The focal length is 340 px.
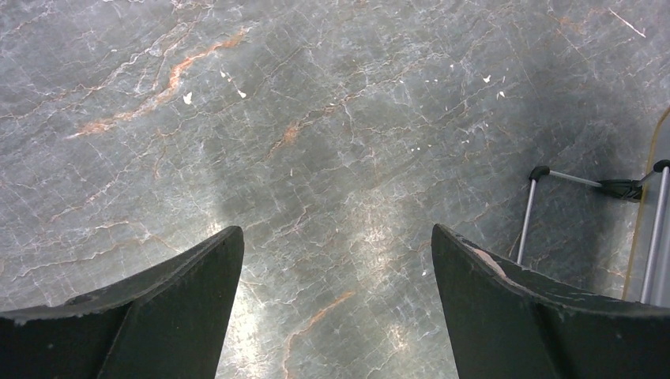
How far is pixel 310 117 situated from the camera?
0.332 metres

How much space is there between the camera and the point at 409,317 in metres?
0.358

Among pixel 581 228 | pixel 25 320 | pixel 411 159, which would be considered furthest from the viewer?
pixel 581 228

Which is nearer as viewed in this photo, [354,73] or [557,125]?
[354,73]

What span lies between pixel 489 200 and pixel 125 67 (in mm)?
384

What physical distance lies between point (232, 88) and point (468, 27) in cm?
26.5

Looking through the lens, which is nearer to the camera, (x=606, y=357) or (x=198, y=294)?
(x=606, y=357)

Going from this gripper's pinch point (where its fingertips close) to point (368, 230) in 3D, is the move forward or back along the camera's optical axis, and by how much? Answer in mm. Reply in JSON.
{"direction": "forward", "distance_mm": 197}

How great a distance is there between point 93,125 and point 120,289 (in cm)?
26.7

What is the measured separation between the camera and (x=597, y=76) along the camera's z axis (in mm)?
425

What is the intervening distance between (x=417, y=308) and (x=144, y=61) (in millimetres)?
353

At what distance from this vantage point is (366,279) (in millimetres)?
346

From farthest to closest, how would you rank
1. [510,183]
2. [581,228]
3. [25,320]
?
[581,228] > [510,183] > [25,320]

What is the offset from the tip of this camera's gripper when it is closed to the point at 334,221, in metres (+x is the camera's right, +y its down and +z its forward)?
(-0.004, 0.012, 0.189)

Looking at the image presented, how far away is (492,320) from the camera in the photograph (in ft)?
0.289

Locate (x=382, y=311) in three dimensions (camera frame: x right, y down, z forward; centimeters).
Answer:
(4.4, 12.4, 35.0)

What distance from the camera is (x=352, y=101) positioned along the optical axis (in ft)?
1.126

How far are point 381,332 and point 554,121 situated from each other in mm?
319

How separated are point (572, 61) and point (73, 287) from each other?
575mm

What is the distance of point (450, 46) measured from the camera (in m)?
0.372

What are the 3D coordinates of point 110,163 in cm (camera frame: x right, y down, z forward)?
(-19.6, -2.4, 28.9)

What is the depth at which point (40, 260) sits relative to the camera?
276 millimetres

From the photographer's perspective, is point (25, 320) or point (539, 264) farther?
point (539, 264)

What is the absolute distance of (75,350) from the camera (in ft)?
0.186

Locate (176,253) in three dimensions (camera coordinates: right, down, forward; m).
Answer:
(-0.145, 0.055, 0.301)

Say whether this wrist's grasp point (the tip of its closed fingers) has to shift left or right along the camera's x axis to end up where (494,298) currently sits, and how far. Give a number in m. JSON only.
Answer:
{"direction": "right", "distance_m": 0.042}

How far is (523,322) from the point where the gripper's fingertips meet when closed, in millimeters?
87
